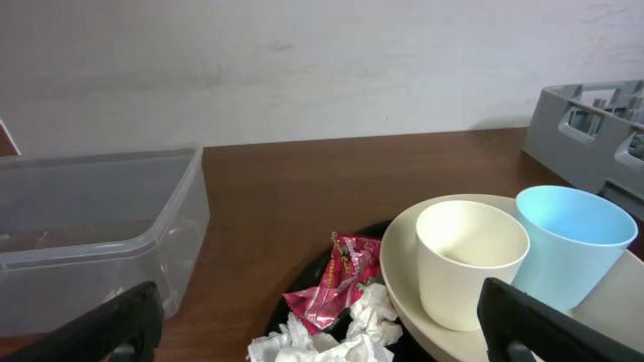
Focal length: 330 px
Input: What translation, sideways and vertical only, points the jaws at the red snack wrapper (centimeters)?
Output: 0.4 cm to the left / 13.9 cm down
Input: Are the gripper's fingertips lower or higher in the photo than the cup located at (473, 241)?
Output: lower
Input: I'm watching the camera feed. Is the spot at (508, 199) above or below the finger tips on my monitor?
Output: above
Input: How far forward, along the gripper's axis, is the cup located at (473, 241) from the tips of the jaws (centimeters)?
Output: 14.7 cm
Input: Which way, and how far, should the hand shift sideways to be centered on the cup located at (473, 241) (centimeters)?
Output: 12.4 cm to the right
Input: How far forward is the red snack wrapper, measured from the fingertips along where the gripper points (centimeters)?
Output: 12.9 cm
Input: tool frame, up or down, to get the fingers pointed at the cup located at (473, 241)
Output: down
